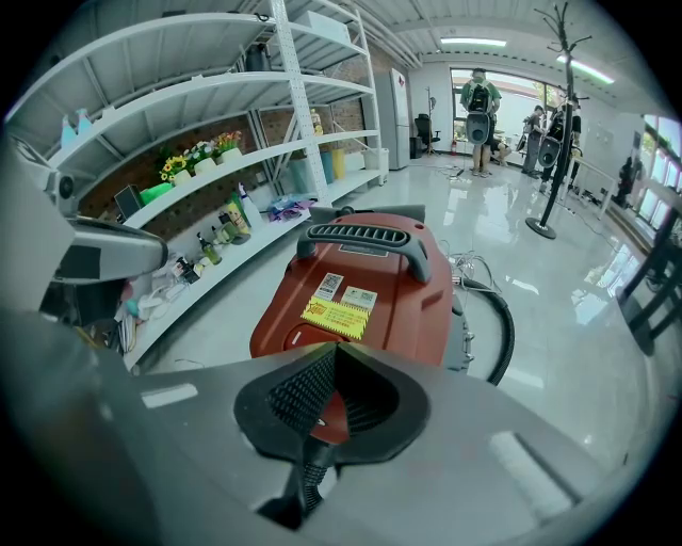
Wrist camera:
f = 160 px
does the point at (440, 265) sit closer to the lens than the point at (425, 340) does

no

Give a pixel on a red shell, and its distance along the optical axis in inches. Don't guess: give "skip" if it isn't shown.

(368, 282), 6.0 inches

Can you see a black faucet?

no

